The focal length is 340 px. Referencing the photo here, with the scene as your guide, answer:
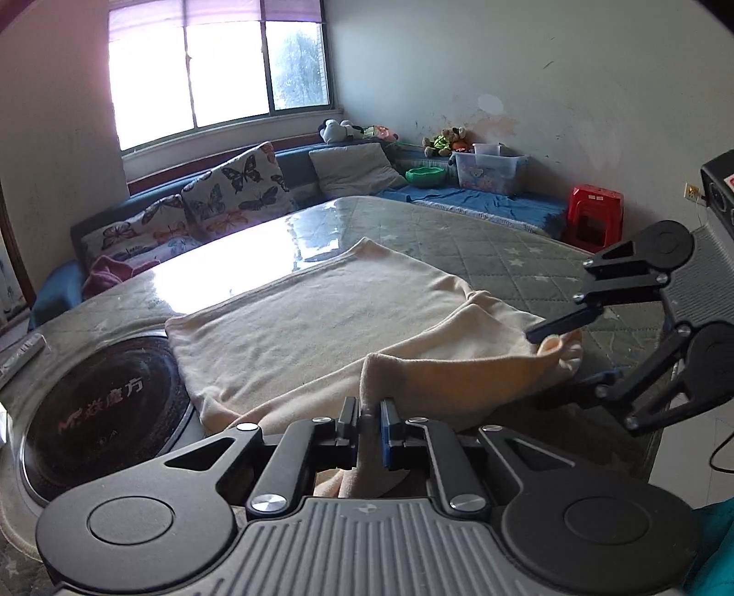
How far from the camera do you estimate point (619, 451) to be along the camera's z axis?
0.560 feet

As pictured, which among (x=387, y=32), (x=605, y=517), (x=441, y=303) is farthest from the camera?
(x=387, y=32)

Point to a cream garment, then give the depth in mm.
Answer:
[321, 312], 334 mm

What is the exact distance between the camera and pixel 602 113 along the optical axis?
4.423 ft

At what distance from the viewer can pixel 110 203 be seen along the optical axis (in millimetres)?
1440

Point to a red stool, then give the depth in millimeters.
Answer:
(594, 216), 1476 millimeters

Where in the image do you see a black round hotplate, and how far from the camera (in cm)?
(101, 404), 25.3 cm

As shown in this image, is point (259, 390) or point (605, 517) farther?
point (259, 390)

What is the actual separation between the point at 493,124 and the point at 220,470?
246.7 cm

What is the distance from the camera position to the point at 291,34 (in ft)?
7.439

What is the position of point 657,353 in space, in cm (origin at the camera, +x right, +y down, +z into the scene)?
(16.2, 1.7, 14.1)

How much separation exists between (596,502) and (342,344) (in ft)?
0.810

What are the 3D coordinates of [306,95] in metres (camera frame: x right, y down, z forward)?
(-0.596, -2.146, 2.676)

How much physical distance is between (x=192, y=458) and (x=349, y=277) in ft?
1.080

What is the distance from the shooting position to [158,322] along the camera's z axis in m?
0.369

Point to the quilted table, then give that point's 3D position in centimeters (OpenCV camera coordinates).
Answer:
[505,248], at (19.3, -10.6, 45.2)

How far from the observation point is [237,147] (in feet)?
7.533

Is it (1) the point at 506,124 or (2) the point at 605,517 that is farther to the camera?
(1) the point at 506,124

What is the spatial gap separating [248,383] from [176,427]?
0.235 feet

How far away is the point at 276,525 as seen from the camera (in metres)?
0.052

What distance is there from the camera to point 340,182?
212.6cm
